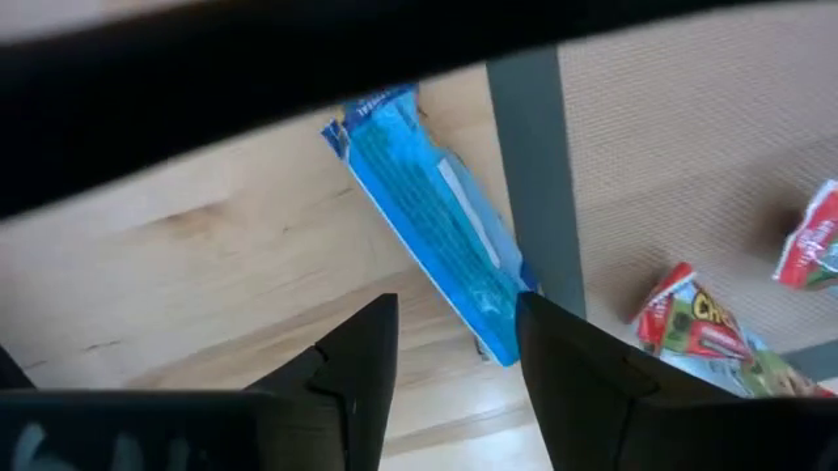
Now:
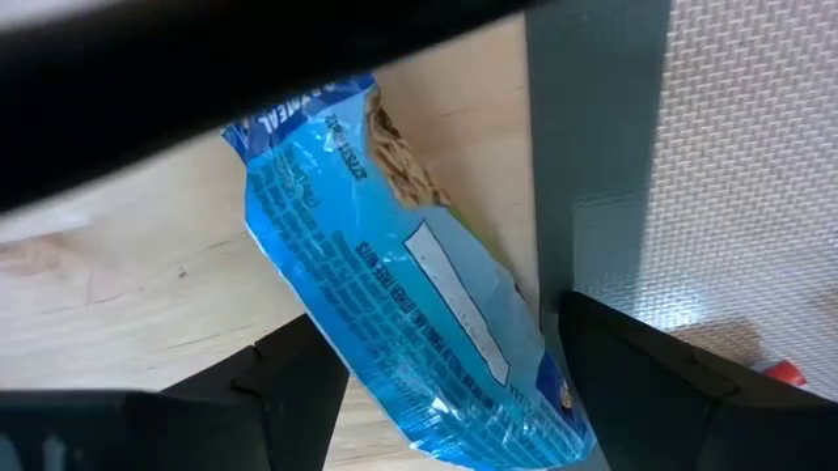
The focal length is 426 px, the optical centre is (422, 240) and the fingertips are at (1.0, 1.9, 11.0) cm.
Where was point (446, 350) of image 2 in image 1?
[465, 236]
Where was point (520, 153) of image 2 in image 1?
[491, 134]
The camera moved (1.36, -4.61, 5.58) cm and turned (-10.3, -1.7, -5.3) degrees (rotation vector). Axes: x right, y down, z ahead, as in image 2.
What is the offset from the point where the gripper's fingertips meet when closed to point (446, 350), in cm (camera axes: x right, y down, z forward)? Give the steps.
Same point in image 1: (465, 236)
Lens distortion: small
Without the rotation = (465, 236) rotated by (10.3, 1.7, 5.3) degrees = (482, 163)
Parallax in y = 163 − 350 = -187 px
Pixels from centre = 163 − 240 = -77 px
Depth = (focal length × move down − pixels from centre × move ahead) / parallax = (426 × (-4.61) − (-77) × 5.58) / (-187) = (-1963.86 − (-429.66)) / (-187) = -1534.2 / (-187) = 8.2 cm
Right of the camera = (x − centre x) × depth / focal length = (446 − 422) × 8.2 / 426 = 0.5 cm
Down from the camera = (y − centre y) × depth / focal length = (350 − 240) × 8.2 / 426 = 2.1 cm
From the fingertips = (right, down, depth) − fingertips = (0.5, 2.1, 8.2) − (1.0, 1.9, 11.0) = (-0.5, 0.2, -2.8) cm
Between the fingers? maybe
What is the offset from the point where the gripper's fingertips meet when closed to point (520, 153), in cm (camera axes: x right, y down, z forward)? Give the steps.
Same point in image 1: (491, 134)
Lens distortion: small
Without the rotation = (491, 134) rotated by (10.3, 1.7, 5.3) degrees = (523, 55)
Parallax in y = 55 − 153 = -98 px
Pixels from centre = 55 − 240 = -185 px
Depth = (focal length × move down − pixels from centre × move ahead) / parallax = (426 × (-4.61) − (-185) × 5.58) / (-98) = (-1963.86 − (-1032.3)) / (-98) = -931.56 / (-98) = 9.5 cm
Right of the camera = (x − centre x) × depth / focal length = (520 − 422) × 9.5 / 426 = 2.2 cm
Down from the camera = (y − centre y) × depth / focal length = (153 − 240) × 9.5 / 426 = -1.9 cm
From the fingertips = (right, down, depth) − fingertips = (2.2, -1.9, 9.5) − (1.0, 1.9, 11.0) = (1.2, -3.8, -1.5) cm
Between the fingers? no
